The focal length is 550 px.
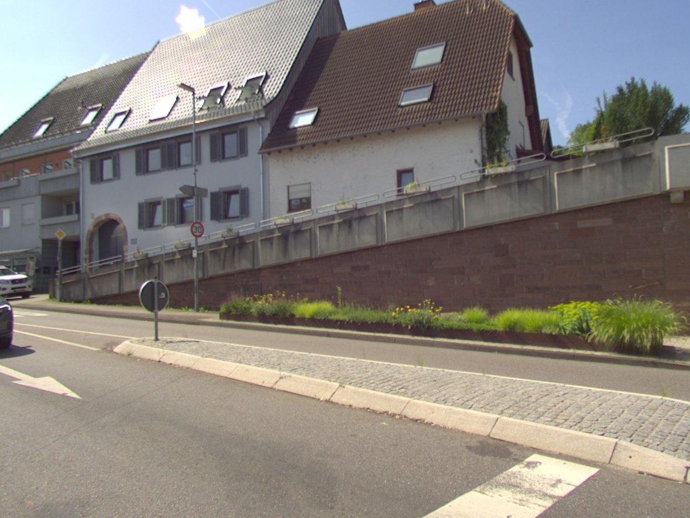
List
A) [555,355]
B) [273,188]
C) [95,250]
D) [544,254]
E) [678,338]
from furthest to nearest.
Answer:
[95,250] → [273,188] → [544,254] → [555,355] → [678,338]

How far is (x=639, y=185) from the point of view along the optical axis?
519 inches

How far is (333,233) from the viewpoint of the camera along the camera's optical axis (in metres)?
17.9

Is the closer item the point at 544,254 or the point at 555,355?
the point at 555,355

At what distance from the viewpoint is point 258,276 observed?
19.8 metres

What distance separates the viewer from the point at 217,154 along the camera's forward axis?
87.6ft

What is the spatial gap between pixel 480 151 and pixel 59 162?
27.2m

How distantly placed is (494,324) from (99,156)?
85.1 ft

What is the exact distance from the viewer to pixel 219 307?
20788 mm

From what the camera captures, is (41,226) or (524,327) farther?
(41,226)

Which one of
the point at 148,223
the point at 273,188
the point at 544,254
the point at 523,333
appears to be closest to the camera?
the point at 523,333

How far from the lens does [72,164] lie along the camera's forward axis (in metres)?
35.2

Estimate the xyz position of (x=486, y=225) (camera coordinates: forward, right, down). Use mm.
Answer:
(15353, 3955, -904)

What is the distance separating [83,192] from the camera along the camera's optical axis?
31641 mm

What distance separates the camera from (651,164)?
42.9 ft

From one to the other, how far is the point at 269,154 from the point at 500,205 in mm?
12711

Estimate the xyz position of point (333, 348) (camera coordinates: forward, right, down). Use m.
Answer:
(10.98, -0.21, 1.71)

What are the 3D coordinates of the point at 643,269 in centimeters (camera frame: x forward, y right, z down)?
(1318, 718, 24)

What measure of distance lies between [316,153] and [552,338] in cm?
1501

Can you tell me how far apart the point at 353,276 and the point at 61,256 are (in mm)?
24580

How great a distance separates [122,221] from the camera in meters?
30.0

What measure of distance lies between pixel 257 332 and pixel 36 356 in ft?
19.3
